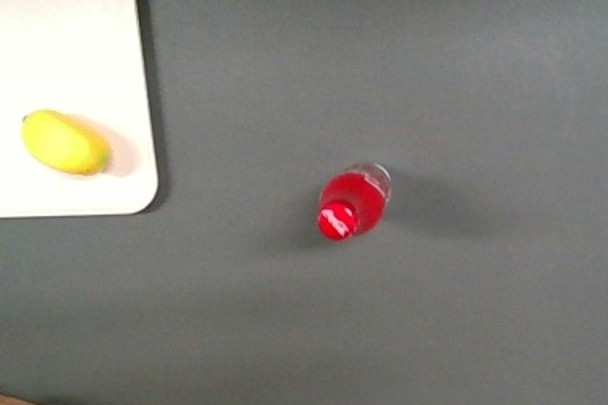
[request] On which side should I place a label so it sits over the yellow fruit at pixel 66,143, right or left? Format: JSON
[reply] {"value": "left"}
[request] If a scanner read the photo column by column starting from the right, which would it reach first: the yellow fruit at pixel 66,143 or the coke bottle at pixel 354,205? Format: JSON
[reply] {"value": "the coke bottle"}
